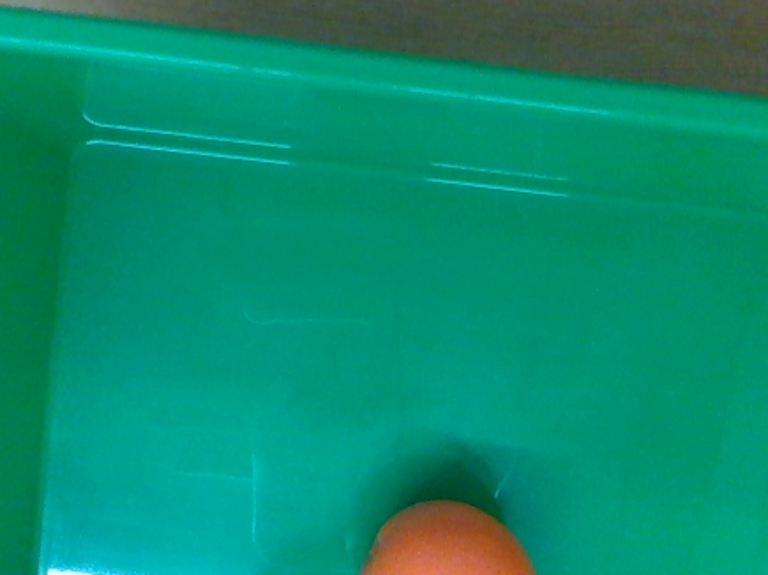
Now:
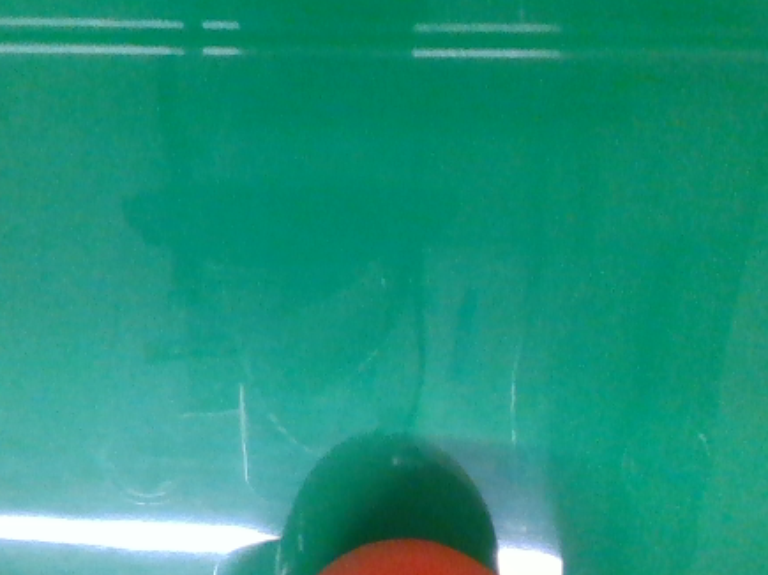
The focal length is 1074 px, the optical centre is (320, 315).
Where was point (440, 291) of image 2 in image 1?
[485, 339]
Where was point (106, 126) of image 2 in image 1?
[281, 209]
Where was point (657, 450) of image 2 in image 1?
[621, 463]
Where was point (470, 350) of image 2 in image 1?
[501, 380]
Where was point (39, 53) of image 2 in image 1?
[246, 160]
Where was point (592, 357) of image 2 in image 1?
[581, 394]
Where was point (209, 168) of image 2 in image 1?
[343, 243]
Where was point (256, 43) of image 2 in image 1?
[384, 167]
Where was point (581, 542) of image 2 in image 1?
[564, 522]
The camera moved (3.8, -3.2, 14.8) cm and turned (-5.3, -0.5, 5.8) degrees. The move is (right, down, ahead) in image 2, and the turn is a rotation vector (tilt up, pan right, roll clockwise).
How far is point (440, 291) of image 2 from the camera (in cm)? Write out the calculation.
Match in image 1: (485, 339)
Lens distortion: small
With the camera's turn undone = (485, 339) rotated by (5.3, 0.5, -5.8) degrees = (492, 222)
Shift in y = 222 − 291 = -69 px
Pixels from centre = 222 − 315 = -93 px
Depth = (focal length × move down − pixels from centre × move ahead) ÷ shift = (1074 × (-3.2) − (-93) × 14.8) ÷ (-69) = (-3436.8 − (-1376.4)) ÷ (-69) = -2060.4 ÷ (-69) = 29.9 cm
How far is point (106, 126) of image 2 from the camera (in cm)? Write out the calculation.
Match in image 1: (281, 209)
Lens distortion: small
With the camera's turn undone = (281, 209) rotated by (5.3, 0.5, -5.8) degrees = (274, 112)
Shift in x = 274 − 106 = 168 px
Pixels from centre = 274 − 320 = -46 px
Depth = (focal length × move right − pixels from centre × move ahead) ÷ shift = (1074 × 3.8 − (-46) × 14.8) ÷ 168 = (4081.2 − (-680.8)) ÷ 168 = 4762 ÷ 168 = 28.3 cm
